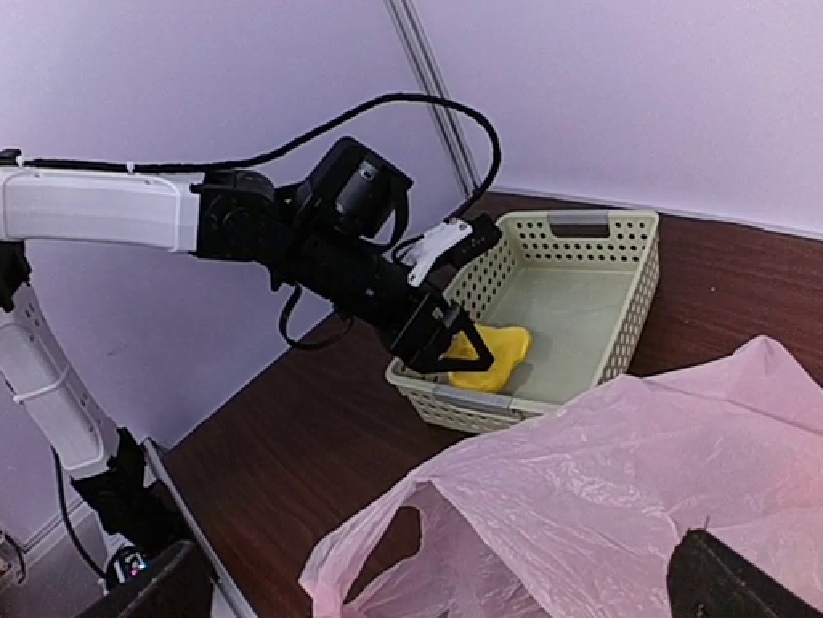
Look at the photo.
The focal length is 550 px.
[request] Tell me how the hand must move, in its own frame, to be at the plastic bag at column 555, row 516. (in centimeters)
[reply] Right by 5.5cm, then down by 10.6cm, then forward by 11.0cm.
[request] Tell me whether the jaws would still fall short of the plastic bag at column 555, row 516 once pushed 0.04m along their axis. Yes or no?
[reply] Yes.
